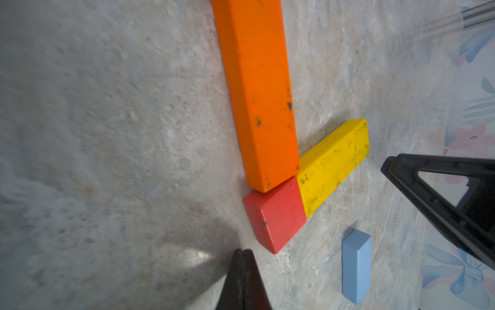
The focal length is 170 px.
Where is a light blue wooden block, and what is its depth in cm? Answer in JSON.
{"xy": [356, 268], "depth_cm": 16.3}
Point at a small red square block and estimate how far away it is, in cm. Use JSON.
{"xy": [278, 212], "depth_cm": 9.2}
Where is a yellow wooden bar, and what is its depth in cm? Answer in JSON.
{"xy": [332, 161], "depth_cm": 11.7}
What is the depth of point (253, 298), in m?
0.062
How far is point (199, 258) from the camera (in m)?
0.085
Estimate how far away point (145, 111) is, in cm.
6.6
